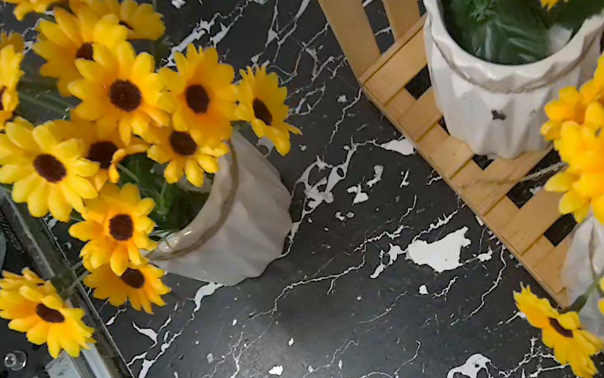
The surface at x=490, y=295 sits 27.3 centimeters from the camera.
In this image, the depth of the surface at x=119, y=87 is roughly 23.2 centimeters.
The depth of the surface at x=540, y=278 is 24.7 centimeters.
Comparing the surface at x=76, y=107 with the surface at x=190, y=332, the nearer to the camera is the surface at x=76, y=107.
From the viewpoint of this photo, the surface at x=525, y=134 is 24.1 centimeters away.
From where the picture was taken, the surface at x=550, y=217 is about 25.3 centimeters away.
